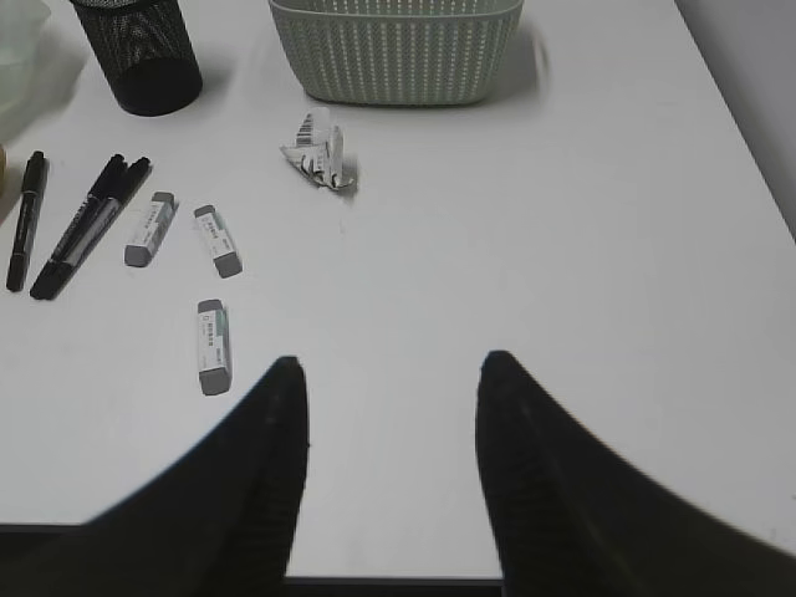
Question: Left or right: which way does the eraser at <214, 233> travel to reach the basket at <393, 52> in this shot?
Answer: Right.

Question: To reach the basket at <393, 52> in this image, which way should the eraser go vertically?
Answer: Up.

